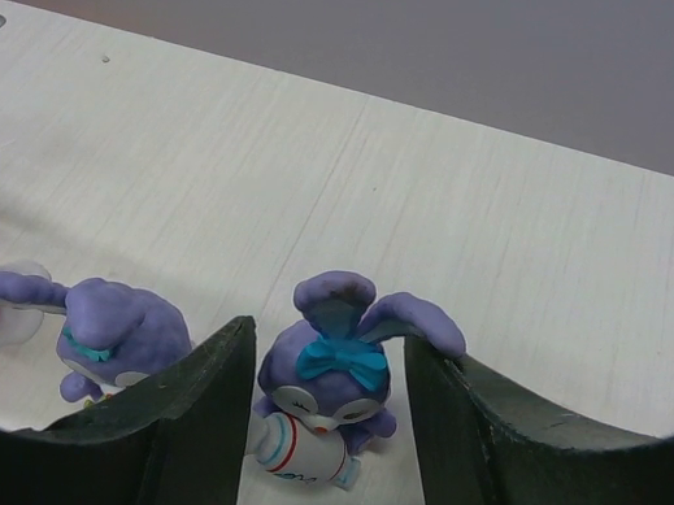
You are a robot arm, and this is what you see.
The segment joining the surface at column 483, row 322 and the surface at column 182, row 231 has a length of 126 mm.
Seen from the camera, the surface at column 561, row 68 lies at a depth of 461 mm.
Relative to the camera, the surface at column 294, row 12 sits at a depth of 530 mm.
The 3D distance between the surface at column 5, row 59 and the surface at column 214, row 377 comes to 263 mm.
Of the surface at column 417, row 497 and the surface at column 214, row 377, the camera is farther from the surface at column 417, row 497.
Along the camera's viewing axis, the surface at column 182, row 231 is 212 mm out.
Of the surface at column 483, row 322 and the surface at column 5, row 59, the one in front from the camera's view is the surface at column 483, row 322.
